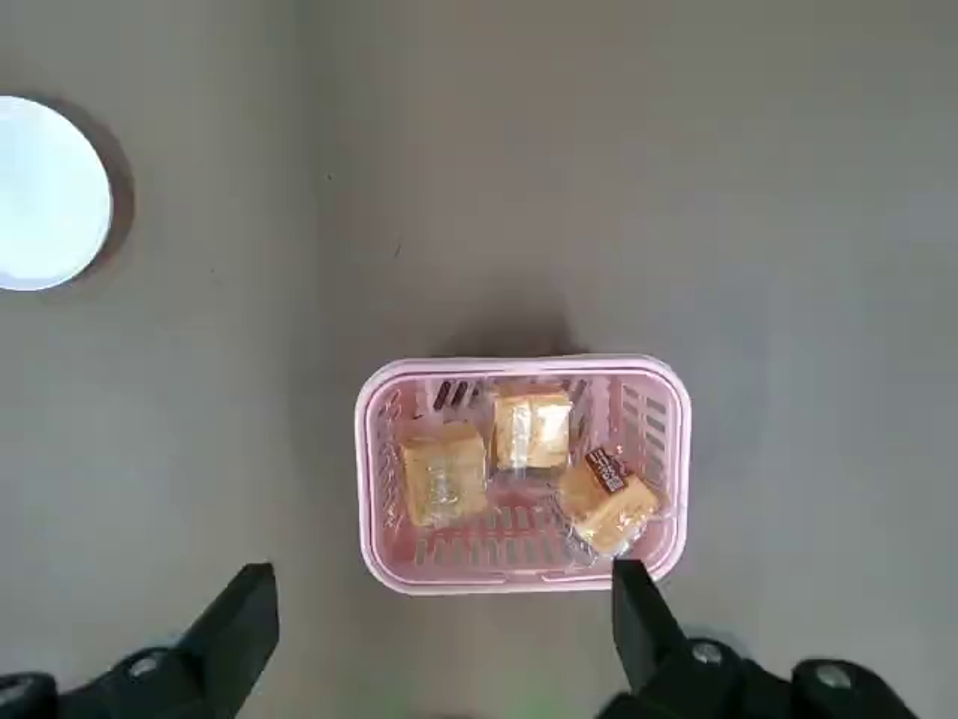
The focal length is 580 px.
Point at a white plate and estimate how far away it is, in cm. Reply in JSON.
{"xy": [54, 183], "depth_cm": 56.9}
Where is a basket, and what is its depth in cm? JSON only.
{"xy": [630, 400], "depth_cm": 58.7}
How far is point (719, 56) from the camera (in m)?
0.565
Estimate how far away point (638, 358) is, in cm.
46.5
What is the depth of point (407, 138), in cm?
57.4
